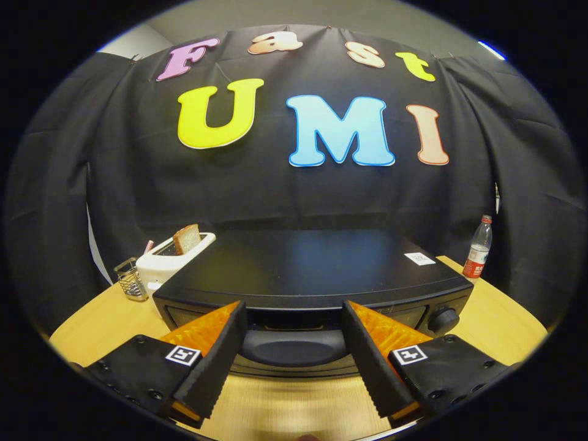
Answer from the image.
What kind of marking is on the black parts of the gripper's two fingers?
Each one has a square black-and-white marker on it.

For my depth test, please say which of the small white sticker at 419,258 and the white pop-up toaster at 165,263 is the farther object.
The white pop-up toaster

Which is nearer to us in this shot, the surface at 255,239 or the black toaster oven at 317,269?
The black toaster oven at 317,269

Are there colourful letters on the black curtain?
Yes, there are colourful letters on the black curtain.

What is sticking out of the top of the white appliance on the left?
A slice of bread is sticking out of the top of the white appliance.

